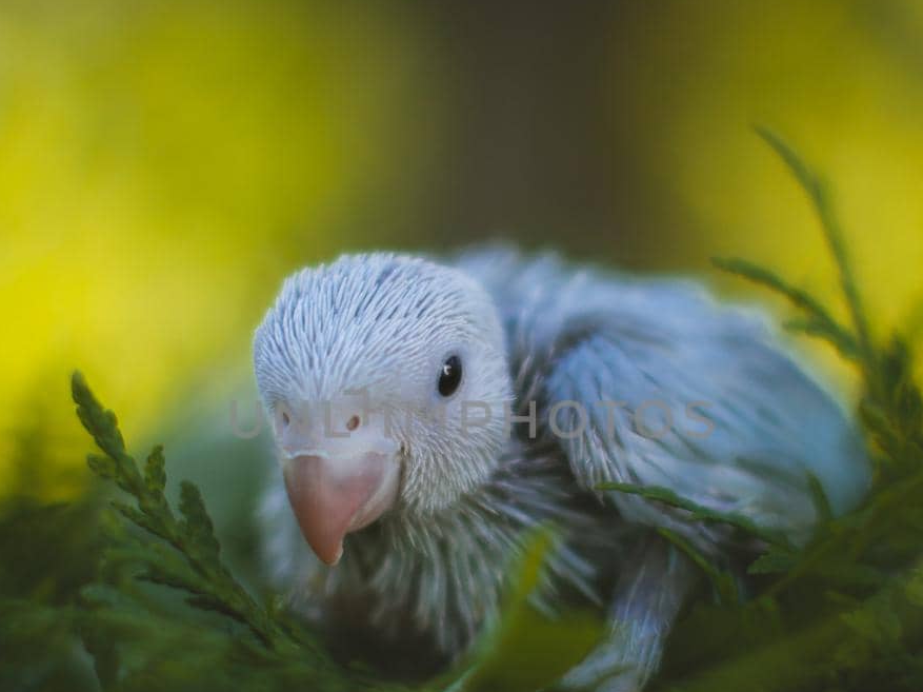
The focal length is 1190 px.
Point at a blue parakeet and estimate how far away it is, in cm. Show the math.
Pixel: (526, 441)
Endpoints: (274, 431), (864, 451)
Span in pixels = sqrt((864 - 274)**2 + (451 - 431)**2) = 590 px
Actual span ~ 9.0 cm
Distance = focal length * actual span / span in pixels = 1190 * 9.0 / 590 = 18.2 cm
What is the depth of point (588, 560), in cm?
18.2
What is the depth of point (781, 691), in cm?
13.0
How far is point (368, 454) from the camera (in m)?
0.170
